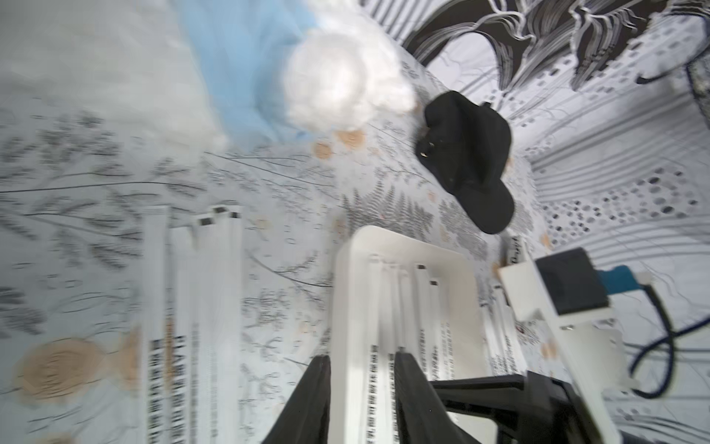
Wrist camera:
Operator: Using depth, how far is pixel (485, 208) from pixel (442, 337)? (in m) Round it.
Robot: Close to 0.23 m.
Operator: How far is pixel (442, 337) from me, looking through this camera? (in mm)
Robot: About 294 mm.
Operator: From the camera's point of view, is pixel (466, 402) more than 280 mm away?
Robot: no
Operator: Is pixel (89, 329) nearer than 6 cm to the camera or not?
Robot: no
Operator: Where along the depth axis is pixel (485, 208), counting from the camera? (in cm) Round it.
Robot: The depth is 43 cm.
